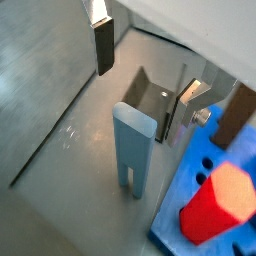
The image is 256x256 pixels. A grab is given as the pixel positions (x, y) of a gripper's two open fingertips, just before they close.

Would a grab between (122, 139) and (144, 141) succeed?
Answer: No

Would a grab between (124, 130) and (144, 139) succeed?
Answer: No

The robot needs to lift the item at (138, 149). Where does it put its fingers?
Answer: [[108, 137], [158, 144]]

